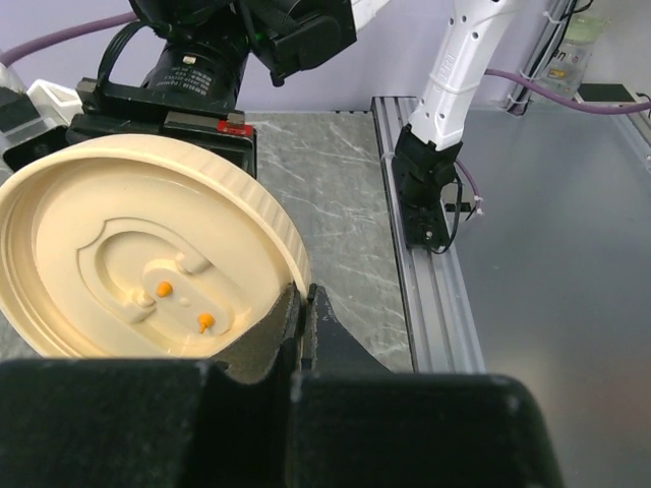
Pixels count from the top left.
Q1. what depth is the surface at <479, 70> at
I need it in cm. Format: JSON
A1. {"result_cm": 47.1}

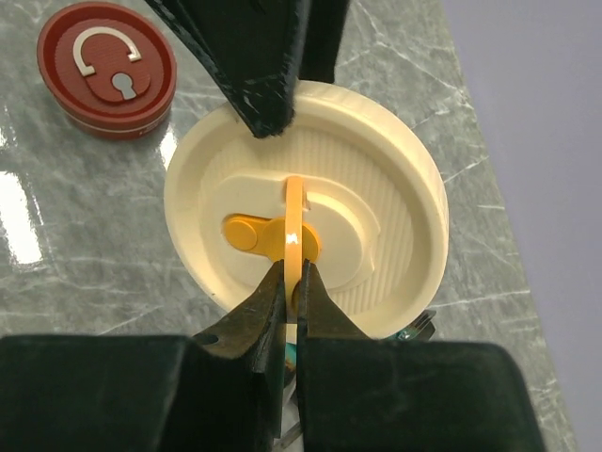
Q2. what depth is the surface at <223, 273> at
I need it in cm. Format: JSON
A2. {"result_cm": 16.6}

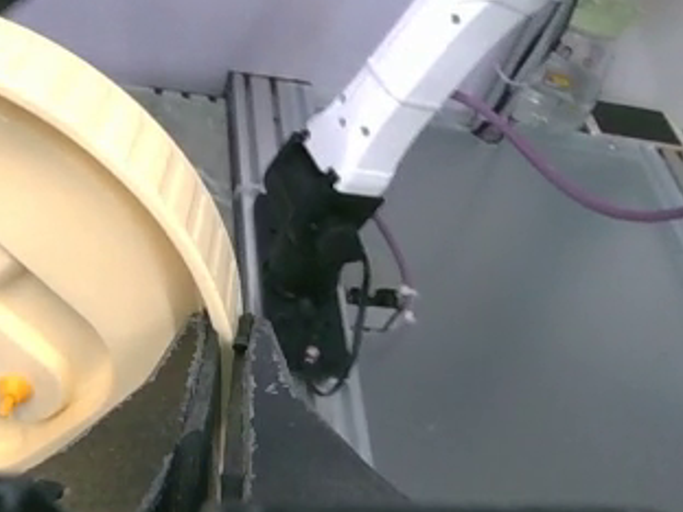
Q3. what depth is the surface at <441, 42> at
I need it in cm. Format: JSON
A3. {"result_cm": 56.5}

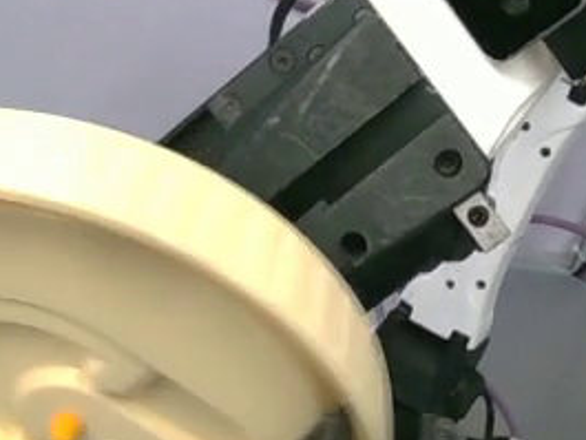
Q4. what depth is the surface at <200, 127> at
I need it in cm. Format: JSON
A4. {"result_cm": 24.3}

